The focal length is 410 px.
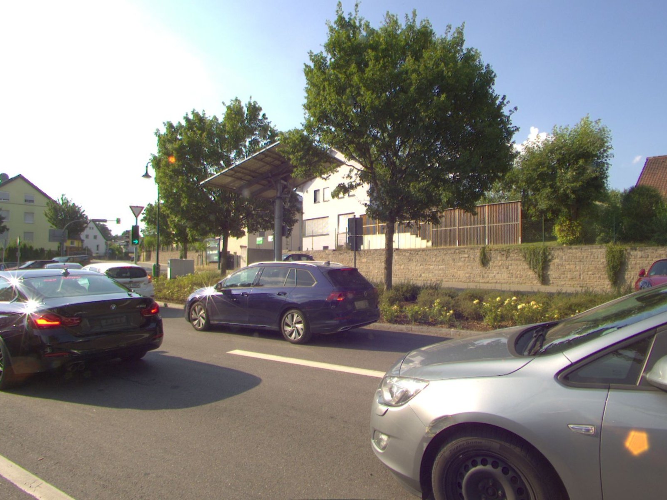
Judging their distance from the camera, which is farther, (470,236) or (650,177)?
(650,177)

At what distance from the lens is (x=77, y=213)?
180ft

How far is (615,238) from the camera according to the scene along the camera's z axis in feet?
64.0

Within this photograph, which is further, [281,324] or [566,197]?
[566,197]

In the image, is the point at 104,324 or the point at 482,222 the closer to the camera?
the point at 104,324

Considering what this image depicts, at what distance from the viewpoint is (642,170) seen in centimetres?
3624

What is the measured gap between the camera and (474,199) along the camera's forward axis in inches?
420

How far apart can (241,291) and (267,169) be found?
7.56 m

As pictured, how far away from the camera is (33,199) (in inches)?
2396

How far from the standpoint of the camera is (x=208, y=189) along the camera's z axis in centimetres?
1777

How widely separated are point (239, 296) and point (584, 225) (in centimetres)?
1992

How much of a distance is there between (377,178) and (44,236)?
6678 centimetres

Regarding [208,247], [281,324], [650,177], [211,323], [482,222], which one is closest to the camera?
[281,324]

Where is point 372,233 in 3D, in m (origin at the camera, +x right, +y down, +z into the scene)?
(3.22, -1.29, 34.26)

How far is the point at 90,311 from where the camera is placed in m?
4.99

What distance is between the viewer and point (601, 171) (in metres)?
20.9

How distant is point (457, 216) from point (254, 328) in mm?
21800

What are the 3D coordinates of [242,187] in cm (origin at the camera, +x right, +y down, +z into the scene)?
(-343, -226, 1550)

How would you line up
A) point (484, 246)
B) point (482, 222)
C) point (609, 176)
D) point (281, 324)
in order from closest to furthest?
point (281, 324)
point (609, 176)
point (484, 246)
point (482, 222)

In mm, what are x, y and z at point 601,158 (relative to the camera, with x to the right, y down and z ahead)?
(13787, -4540, 20997)

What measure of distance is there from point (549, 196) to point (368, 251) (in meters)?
13.7

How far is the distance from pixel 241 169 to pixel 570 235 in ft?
56.4

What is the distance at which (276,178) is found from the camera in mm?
15623
